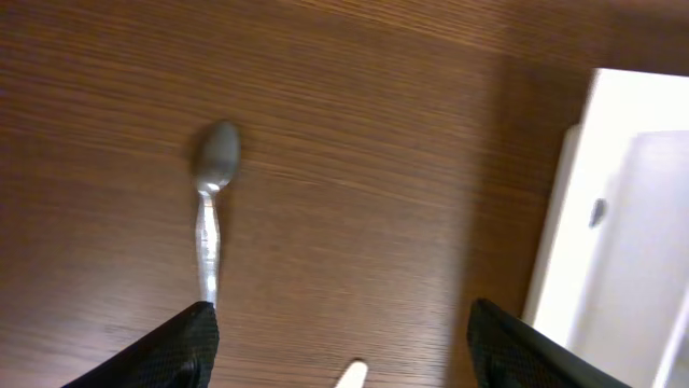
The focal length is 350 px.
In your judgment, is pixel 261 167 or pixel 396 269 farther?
pixel 396 269

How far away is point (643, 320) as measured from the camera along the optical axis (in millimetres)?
222

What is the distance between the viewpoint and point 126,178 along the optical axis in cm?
22.3

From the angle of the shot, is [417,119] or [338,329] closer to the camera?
[417,119]

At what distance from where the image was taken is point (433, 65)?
8.48 inches

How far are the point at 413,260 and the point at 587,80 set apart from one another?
0.162 m

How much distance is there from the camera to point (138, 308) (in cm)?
24.6

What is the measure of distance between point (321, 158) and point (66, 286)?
19.8cm

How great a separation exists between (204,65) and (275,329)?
0.185 m

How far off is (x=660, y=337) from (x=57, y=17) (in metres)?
0.409

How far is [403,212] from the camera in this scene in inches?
9.35

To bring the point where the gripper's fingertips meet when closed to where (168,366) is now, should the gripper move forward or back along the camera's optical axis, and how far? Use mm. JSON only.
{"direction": "back", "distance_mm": 24}

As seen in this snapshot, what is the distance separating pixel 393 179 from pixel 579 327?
0.186 m

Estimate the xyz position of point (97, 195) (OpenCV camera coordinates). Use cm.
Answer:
(-16.1, 0.0, 22.5)

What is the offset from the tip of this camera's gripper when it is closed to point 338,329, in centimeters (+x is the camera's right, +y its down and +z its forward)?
(-0.4, 6.5, 16.2)

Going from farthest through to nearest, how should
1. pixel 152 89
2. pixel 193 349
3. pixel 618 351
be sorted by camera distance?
1. pixel 618 351
2. pixel 152 89
3. pixel 193 349

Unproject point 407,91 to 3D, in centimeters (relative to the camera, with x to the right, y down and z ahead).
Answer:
(3.9, -6.5, 21.8)

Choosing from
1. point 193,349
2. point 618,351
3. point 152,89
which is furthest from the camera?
point 618,351

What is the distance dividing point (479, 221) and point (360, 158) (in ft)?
0.310

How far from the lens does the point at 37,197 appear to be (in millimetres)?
223

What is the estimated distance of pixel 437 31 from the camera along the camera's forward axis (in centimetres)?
21.1

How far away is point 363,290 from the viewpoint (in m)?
0.250

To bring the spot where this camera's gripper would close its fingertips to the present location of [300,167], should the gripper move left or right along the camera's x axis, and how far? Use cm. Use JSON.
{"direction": "left", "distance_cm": 2.8}

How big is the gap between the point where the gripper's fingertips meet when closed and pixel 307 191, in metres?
0.142

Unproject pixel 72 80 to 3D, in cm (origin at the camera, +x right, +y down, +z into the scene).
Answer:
(-16.4, -6.9, 20.7)

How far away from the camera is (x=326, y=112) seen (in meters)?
0.219

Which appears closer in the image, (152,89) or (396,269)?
(152,89)
